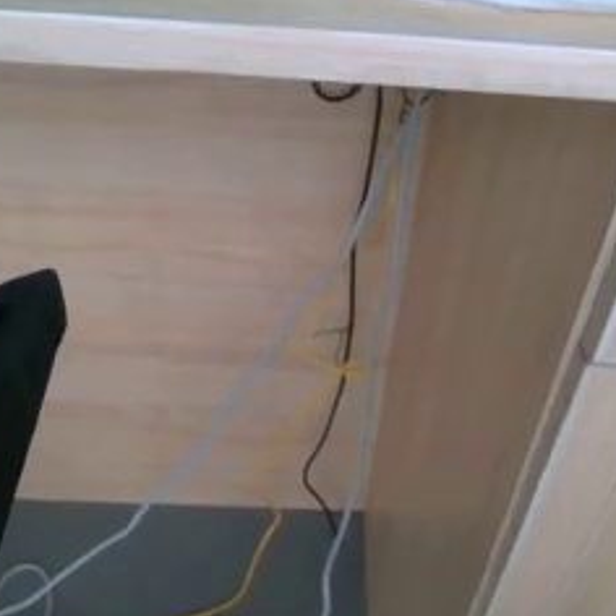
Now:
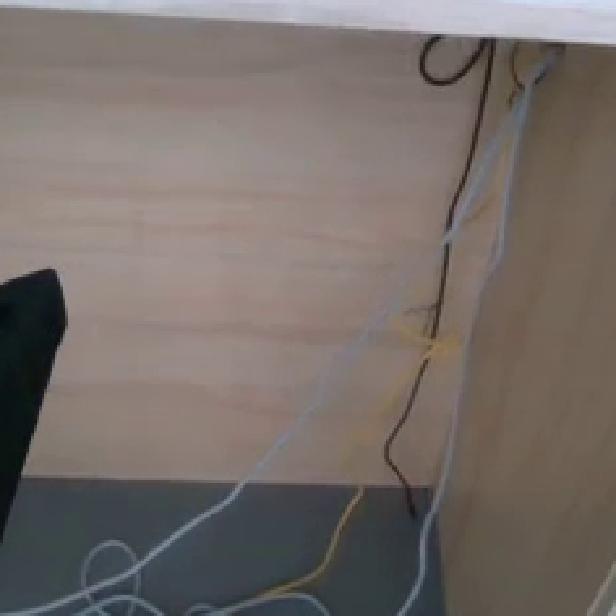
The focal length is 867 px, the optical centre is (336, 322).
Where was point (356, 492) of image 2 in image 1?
[274, 515]
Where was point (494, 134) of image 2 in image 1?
[391, 151]
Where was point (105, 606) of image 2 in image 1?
out of view
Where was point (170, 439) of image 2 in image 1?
[86, 460]
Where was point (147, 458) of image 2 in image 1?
[64, 479]
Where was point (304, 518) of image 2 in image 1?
[224, 542]
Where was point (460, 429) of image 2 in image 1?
[377, 454]
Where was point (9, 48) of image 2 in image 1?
out of view
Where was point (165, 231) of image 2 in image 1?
[59, 249]
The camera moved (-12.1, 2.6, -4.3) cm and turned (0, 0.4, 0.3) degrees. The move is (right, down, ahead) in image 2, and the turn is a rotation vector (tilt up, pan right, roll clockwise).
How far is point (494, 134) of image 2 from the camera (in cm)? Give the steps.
Match in image 1: (391, 151)
Lens distortion: small
Corrected for the turn = (391, 151) rotated by (0, -0.4, -0.3) degrees = (384, 151)
Shift in x = 384 - 494 = -110 px
Pixels from centre = 384 - 336 = 48 px
Depth = (focal length * move right - pixels from centre * move ahead) / shift = (867 * (-12.1) - 48 * (-4.3)) / (-110) = (-10490.7 - (-206.4)) / (-110) = -10284.3 / (-110) = 93.5 cm
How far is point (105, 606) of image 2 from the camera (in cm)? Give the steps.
Match in image 1: out of view, so can't triangulate
Depth ~ 118.1 cm
